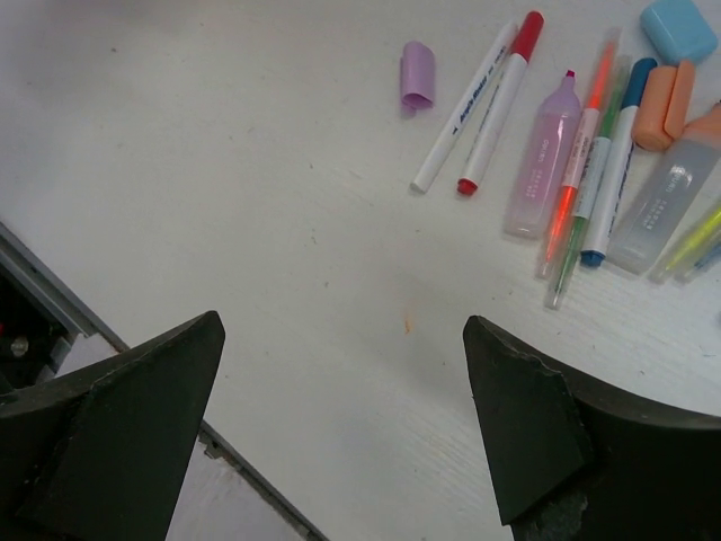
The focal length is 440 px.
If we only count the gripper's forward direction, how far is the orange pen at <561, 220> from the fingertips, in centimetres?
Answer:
10.5
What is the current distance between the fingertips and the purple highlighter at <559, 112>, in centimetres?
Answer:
20.0
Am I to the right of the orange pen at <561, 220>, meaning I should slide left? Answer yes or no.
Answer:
no
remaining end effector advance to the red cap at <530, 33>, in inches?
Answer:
8.4
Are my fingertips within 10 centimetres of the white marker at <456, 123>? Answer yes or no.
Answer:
no
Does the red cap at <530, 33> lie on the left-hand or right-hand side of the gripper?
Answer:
right
